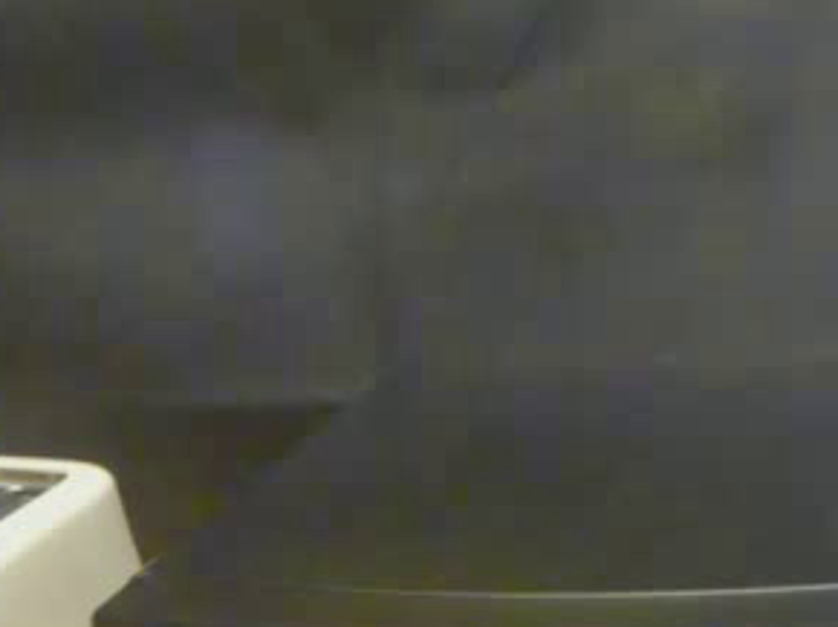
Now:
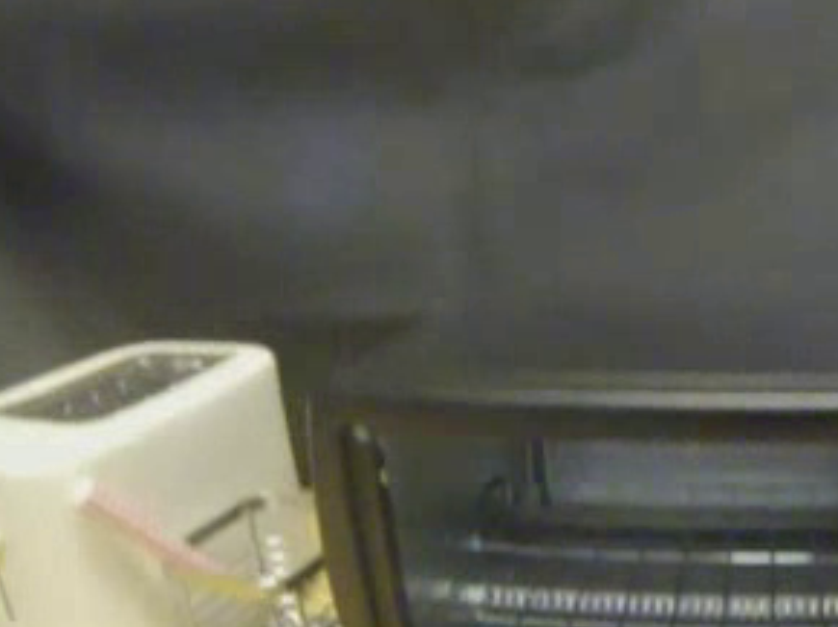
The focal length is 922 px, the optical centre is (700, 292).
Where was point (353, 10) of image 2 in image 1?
[221, 13]
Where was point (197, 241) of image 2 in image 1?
[47, 308]
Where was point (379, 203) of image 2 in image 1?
[252, 257]
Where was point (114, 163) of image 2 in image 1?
out of view
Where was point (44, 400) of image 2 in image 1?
out of view
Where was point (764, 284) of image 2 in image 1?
[755, 347]
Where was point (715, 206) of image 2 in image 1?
[687, 248]
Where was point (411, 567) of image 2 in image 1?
out of view
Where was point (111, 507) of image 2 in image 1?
out of view
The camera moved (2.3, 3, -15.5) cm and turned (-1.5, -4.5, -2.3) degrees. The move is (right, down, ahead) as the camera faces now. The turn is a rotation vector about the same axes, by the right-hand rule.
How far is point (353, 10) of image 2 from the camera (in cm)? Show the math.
In image 1: (221, 13)
Lens distortion: too large to triangulate
Depth by eye ≈ 63.4 cm
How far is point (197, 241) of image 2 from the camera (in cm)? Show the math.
In image 1: (47, 308)
Lens distortion: too large to triangulate
Depth by eye ≈ 66.6 cm
